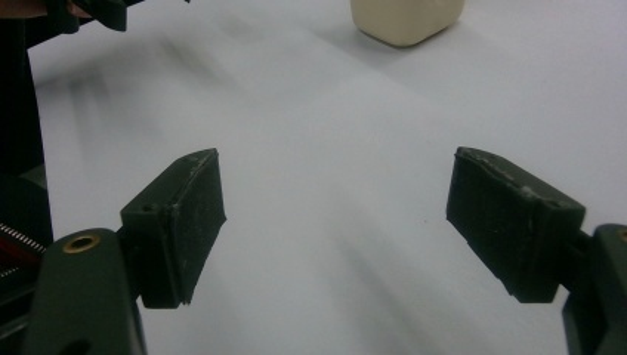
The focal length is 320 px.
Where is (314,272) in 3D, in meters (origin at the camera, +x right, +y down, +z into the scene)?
(0.001, 0.049, 0.165)

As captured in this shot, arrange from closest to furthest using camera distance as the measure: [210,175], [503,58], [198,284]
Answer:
1. [210,175]
2. [198,284]
3. [503,58]

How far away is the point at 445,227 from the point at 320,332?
0.271ft

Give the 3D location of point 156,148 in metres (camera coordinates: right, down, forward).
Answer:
(-0.125, -0.023, 0.255)

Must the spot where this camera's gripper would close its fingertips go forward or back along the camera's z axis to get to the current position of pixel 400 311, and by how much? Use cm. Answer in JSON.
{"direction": "forward", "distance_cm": 3.3}

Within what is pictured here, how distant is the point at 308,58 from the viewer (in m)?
0.30

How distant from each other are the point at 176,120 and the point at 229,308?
0.18 metres

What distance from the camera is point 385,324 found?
0.468 feet

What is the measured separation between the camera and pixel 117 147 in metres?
0.27

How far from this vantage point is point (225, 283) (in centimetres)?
17.0

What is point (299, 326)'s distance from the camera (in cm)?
14.9

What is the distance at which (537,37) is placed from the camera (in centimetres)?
25.9

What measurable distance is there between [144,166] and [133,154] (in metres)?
0.02

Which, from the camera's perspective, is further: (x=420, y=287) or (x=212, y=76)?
(x=212, y=76)

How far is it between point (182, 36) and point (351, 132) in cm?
28.1

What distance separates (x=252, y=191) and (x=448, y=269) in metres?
0.12

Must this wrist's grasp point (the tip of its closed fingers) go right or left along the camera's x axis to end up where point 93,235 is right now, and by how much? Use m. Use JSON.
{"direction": "left", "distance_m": 0.057}

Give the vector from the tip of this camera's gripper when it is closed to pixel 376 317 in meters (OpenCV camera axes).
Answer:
(0.020, 0.057, 0.033)

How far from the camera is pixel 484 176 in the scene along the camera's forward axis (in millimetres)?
86

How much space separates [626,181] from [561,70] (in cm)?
10.2

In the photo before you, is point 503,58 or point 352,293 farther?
point 503,58

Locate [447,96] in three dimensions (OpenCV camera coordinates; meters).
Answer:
(0.098, -0.058, 0.233)

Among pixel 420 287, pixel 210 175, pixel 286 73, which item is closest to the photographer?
pixel 210 175

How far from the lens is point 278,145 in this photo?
0.759 ft

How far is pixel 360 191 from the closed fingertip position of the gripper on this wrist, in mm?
83

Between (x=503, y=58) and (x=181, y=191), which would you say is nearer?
(x=181, y=191)

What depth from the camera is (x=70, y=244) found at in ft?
0.22
